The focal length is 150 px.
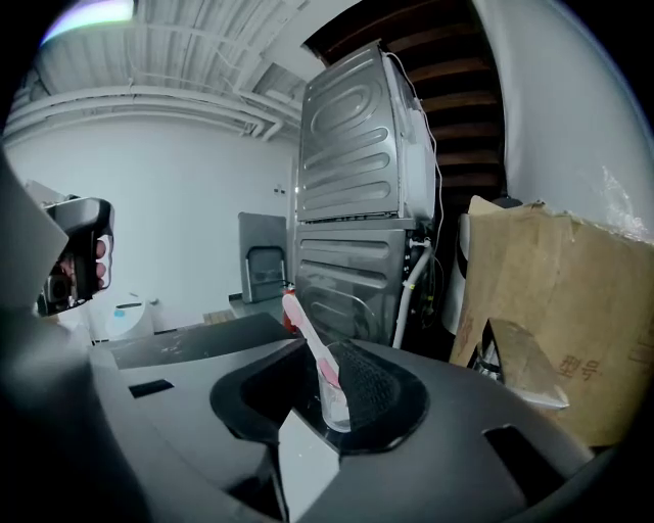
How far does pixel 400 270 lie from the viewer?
0.41 meters

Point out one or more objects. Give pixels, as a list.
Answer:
- white ribbed ceiling (175,72)

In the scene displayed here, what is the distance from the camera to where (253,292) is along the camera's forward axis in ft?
5.67

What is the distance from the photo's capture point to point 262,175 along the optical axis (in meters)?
1.82

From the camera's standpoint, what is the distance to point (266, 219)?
181.8cm

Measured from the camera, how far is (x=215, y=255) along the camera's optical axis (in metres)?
1.55

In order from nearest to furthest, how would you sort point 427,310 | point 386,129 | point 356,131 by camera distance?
point 386,129 < point 356,131 < point 427,310

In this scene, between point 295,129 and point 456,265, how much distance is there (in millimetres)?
2395

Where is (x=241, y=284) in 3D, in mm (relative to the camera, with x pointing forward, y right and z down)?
(1674, -996, 288)

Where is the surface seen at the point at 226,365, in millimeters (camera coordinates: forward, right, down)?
(61, -51, 53)

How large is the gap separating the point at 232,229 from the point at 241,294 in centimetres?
81.7

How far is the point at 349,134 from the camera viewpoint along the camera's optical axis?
46.3 cm

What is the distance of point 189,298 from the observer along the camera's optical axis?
1402 mm

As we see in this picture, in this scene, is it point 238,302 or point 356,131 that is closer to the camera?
point 356,131

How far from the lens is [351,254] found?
51.9 cm

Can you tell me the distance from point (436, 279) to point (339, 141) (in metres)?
0.86

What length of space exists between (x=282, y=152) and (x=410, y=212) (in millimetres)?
2275

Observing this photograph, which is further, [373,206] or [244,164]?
[244,164]
